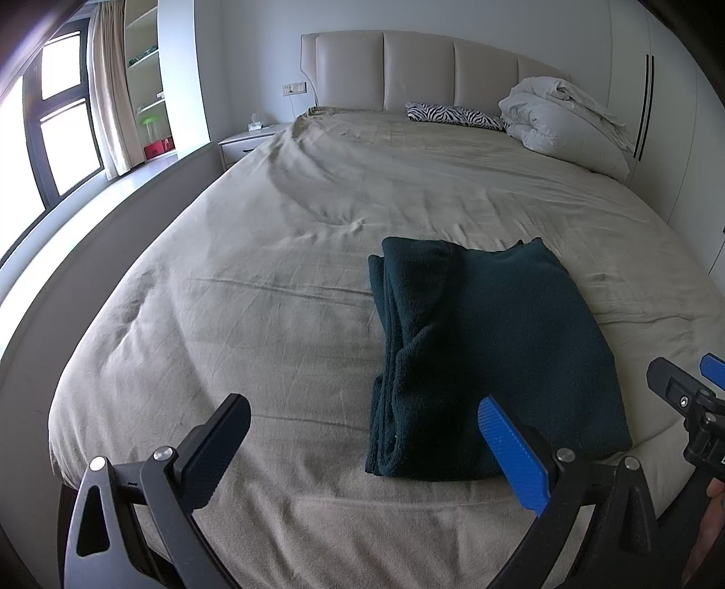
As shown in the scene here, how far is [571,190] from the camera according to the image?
0.627 metres

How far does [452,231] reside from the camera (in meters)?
0.402

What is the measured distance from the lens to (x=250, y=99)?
159.7 centimetres

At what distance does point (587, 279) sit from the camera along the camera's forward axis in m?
0.334

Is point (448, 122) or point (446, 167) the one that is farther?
point (448, 122)

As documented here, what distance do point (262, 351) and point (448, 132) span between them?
1328 mm

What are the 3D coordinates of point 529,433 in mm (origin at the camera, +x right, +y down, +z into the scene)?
(56, 40, 75)

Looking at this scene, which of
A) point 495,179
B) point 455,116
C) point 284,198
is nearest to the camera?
point 284,198

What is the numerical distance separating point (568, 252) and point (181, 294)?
615 mm

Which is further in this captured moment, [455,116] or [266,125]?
[266,125]

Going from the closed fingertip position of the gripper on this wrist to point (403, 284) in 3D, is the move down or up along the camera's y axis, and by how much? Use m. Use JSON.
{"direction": "up", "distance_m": 0.061}

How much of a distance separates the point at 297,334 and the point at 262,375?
0.055m

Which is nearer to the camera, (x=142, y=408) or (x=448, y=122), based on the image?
(x=142, y=408)

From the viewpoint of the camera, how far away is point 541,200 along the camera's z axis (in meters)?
0.530

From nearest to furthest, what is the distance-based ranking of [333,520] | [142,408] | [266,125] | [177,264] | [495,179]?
[333,520]
[142,408]
[177,264]
[495,179]
[266,125]

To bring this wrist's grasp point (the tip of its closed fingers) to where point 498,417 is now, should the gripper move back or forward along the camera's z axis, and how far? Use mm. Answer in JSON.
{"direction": "back", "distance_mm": 39}

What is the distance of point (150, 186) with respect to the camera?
105.0cm

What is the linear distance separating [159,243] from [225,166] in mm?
1697

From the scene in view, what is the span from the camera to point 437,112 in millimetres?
1275

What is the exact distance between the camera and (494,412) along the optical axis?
96mm

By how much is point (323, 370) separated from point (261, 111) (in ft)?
7.703

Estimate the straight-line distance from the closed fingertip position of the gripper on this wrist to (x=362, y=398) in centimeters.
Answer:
10.3

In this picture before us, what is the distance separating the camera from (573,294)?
9.74 inches

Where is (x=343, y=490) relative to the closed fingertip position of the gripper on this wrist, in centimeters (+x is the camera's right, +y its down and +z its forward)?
(-1.4, 9.7, 4.5)

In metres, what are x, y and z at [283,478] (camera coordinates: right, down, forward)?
(-0.061, 0.127, 0.180)

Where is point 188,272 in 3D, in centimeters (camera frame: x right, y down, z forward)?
(-25.6, -5.9, 34.5)

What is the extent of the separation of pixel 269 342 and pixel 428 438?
0.577 ft
